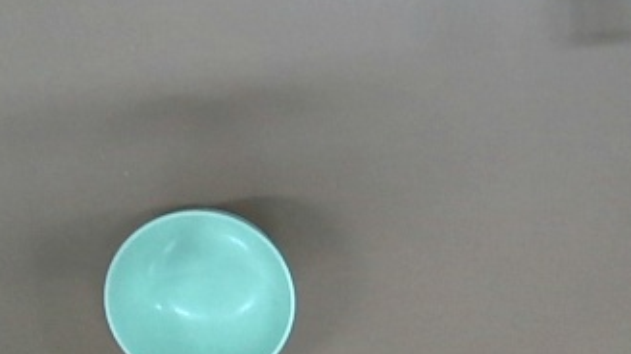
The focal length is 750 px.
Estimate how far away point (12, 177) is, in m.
0.56
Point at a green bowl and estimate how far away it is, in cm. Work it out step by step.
Location: (201, 297)
Endpoints: (104, 300), (295, 300)
Apparent span = 295 - 104 = 191 px
Actual span ≈ 13.7 cm
Distance = focal length * actual span / apparent span = 750 * 13.7 / 191 = 53.8 cm
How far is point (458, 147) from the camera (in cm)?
55.8
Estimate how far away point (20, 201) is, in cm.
56.1
